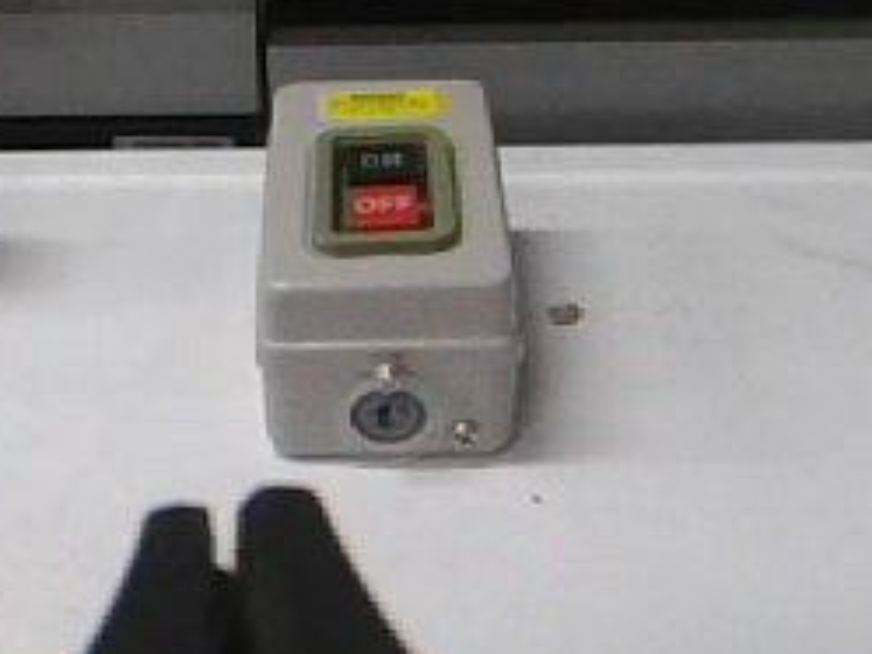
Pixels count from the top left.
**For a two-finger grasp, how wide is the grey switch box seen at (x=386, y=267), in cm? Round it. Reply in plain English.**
Roughly 6 cm.

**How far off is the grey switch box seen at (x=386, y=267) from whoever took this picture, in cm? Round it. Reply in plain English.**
Roughly 38 cm from the viewpoint.

